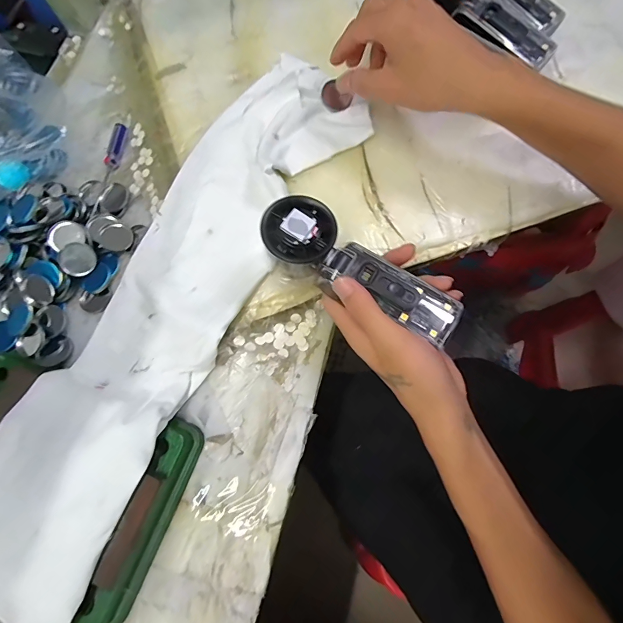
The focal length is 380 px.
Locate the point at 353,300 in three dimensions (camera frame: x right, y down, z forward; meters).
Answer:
(0.030, -0.008, 0.270)

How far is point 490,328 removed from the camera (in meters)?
1.099

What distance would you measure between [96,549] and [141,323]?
176mm

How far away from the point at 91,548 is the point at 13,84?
1.749 ft

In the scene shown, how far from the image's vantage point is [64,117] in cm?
44.2

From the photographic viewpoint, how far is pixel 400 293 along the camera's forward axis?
0.287 meters

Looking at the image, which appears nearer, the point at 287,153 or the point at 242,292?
the point at 242,292

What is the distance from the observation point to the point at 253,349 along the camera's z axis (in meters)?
0.340

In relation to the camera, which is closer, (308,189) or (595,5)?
(308,189)

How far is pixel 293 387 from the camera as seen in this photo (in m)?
0.336

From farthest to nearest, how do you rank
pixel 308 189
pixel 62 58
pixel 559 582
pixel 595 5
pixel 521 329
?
pixel 521 329
pixel 62 58
pixel 595 5
pixel 308 189
pixel 559 582

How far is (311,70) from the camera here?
16.06 inches

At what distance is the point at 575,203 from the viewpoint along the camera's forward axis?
37.2 cm

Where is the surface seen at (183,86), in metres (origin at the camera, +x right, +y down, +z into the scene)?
(-0.139, -0.244, 0.420)

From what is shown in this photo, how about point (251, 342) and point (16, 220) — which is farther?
point (16, 220)

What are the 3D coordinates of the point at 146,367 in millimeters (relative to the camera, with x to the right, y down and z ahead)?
(-149, 50, 350)

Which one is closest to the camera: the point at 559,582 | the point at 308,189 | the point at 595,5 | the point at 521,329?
the point at 559,582

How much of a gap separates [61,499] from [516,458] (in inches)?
17.10

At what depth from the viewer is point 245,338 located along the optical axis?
13.31 inches

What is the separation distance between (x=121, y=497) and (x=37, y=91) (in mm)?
471

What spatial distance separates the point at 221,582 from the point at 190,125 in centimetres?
42.6

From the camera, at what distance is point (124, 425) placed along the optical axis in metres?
0.293

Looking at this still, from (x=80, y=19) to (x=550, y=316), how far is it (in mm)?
1056
